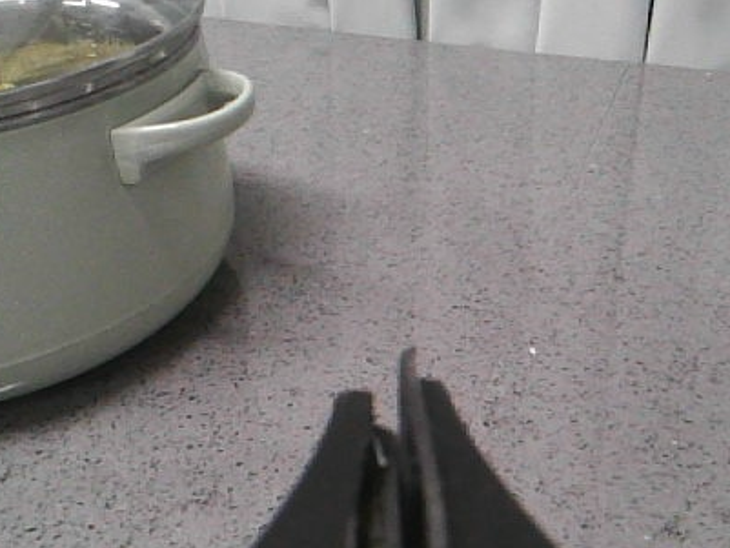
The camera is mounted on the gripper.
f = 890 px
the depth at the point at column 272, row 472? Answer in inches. 14.4
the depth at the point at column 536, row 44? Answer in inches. 29.9
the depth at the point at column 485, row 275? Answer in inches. 18.7
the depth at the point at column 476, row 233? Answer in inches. 20.1
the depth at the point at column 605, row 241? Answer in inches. 19.8
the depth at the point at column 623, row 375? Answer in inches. 16.0
